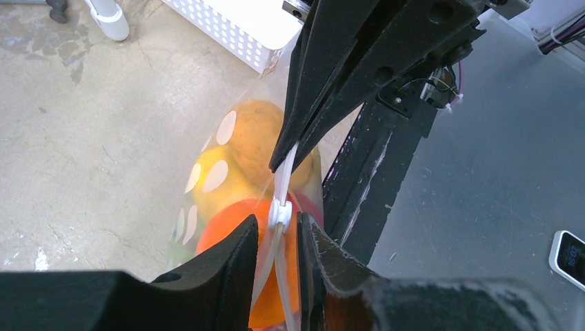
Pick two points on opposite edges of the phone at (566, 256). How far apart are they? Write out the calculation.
Actual size ≈ 8.1 cm
Endpoints: (566, 231), (566, 278)
Size in pixels = 278 - 231 = 47 px
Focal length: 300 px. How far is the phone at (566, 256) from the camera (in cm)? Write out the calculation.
Depth = focal length · actual size / size in pixels = 300 · 8.1 / 47 = 51.7 cm
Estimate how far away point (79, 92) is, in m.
0.396
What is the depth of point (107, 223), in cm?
36.6
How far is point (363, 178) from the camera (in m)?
0.462
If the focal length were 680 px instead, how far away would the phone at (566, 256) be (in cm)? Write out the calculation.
Depth = focal length · actual size / size in pixels = 680 · 8.1 / 47 = 117.2 cm
